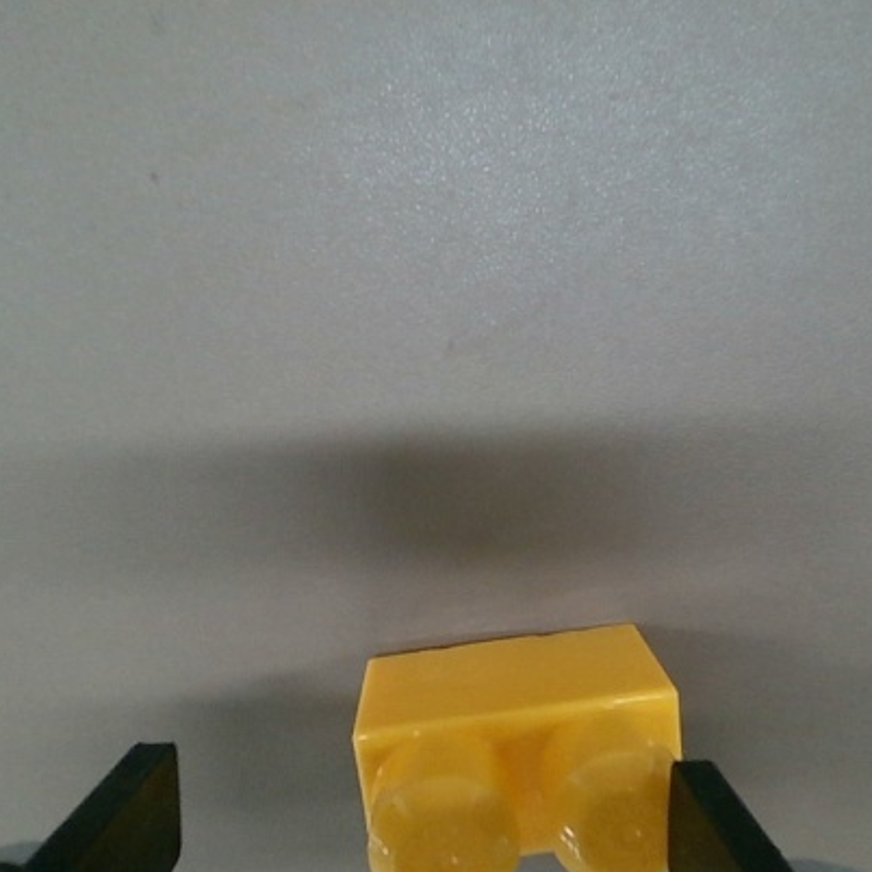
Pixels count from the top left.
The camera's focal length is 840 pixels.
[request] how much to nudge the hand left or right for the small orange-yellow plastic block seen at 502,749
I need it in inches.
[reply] 0.6 right
